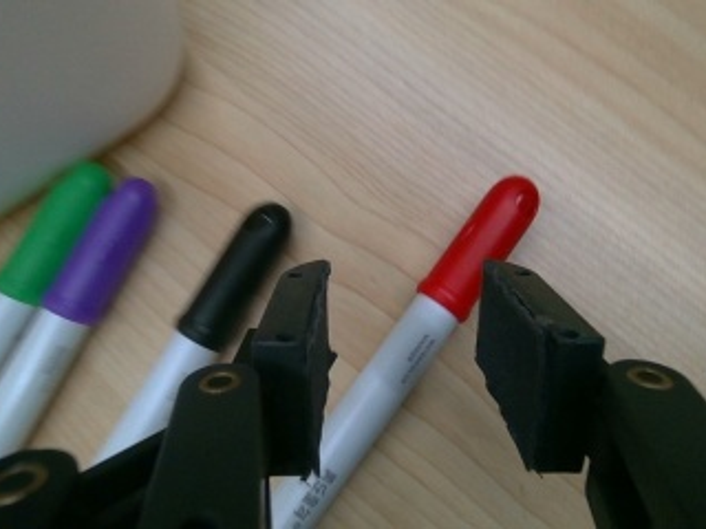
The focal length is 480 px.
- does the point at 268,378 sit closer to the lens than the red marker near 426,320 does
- Yes.
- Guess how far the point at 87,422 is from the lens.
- I'd say 0.150 metres.
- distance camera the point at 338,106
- It's roughly 0.163 metres from the lens.
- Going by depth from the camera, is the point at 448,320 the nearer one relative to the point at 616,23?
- Yes.
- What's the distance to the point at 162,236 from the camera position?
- It's about 0.159 metres away.
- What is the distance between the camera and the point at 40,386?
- About 0.141 metres.
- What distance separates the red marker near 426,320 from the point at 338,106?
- Around 0.078 metres.
